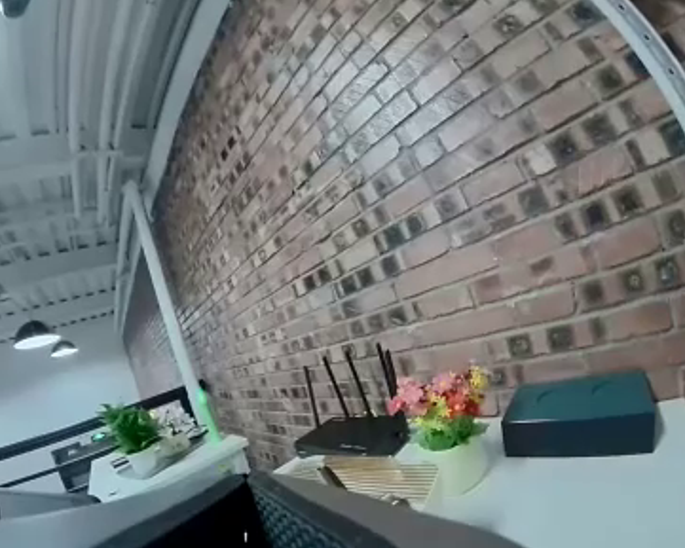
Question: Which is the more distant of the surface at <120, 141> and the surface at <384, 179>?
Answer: surface at <120, 141>

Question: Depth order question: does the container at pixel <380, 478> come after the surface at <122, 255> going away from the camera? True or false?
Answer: false

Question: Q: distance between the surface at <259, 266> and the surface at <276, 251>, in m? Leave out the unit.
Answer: 0.12

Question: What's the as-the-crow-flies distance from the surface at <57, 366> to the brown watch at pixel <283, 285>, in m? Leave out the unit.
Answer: not visible

